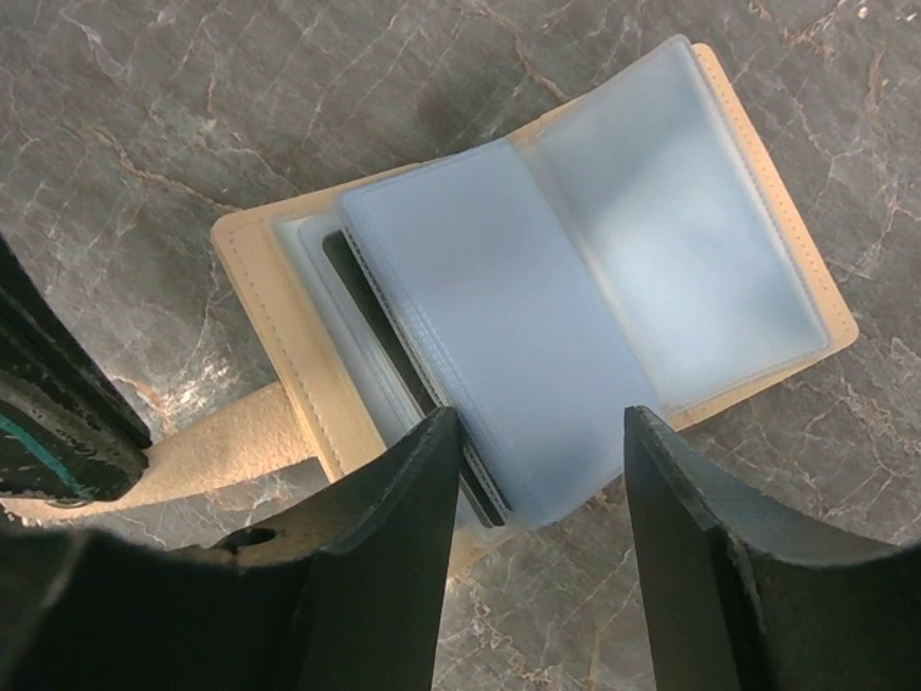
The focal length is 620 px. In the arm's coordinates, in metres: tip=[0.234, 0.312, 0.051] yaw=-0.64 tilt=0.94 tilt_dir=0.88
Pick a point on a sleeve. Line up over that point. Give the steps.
Sleeve: pixel (517, 331)
Going straight down, the gripper lands at: (542, 417)
Error right in the picture ≈ -0.005 m
Error up in the picture ≈ 0.022 m
Picture right, in the arm's axes = (cos(yaw), sin(yaw)) = (cos(-0.64), sin(-0.64)) = (0.802, -0.597)
Picture up, in the arm's axes = (-sin(yaw), cos(yaw)) = (0.597, 0.802)
Move = error right × picture right + error up × picture up = -0.005 × (0.802, -0.597) + 0.022 × (0.597, 0.802) = (0.009, 0.021) m
Target = tip + move = (0.234, 0.312) + (0.009, 0.021) = (0.243, 0.333) m
Distance to move = √(0.009² + 0.021²) = 0.023 m
Lined up before the move (within 0.02 m)? 0.023 ≥ 0.02, so no
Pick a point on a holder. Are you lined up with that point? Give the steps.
Holder: pixel (265, 281)
Going straight down, the gripper lands at: (542, 417)
Error right in the picture ≈ -0.069 m
Error up in the picture ≈ 0.034 m
Picture right, in the arm's axes = (cos(yaw), sin(yaw)) = (cos(-0.64), sin(-0.64)) = (0.802, -0.597)
Picture up, in the arm's axes = (-sin(yaw), cos(yaw)) = (0.597, 0.802)
Move = error right × picture right + error up × picture up = -0.069 × (0.802, -0.597) + 0.034 × (0.597, 0.802) = (-0.035, 0.068) m
Target = tip + move = (0.234, 0.312) + (-0.035, 0.068) = (0.199, 0.380) m
Distance to move = √((-0.035)² + 0.068²) = 0.076 m
Lined up (within 0.02 m)? 0.076 ≥ 0.02, so no
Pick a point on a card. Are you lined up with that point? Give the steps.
Card: pixel (380, 324)
Going straight down, the gripper lands at: (542, 417)
Error right in the picture ≈ -0.040 m
Error up in the picture ≈ 0.024 m
Picture right, in the arm's axes = (cos(yaw), sin(yaw)) = (cos(-0.64), sin(-0.64)) = (0.802, -0.597)
Picture up, in the arm's axes = (-sin(yaw), cos(yaw)) = (0.597, 0.802)
Move = error right × picture right + error up × picture up = -0.040 × (0.802, -0.597) + 0.024 × (0.597, 0.802) = (-0.018, 0.043) m
Target = tip + move = (0.234, 0.312) + (-0.018, 0.043) = (0.216, 0.355) m
Distance to move = √((-0.018)² + 0.043²) = 0.047 m
Lined up (within 0.02 m)? 0.047 ≥ 0.02, so no
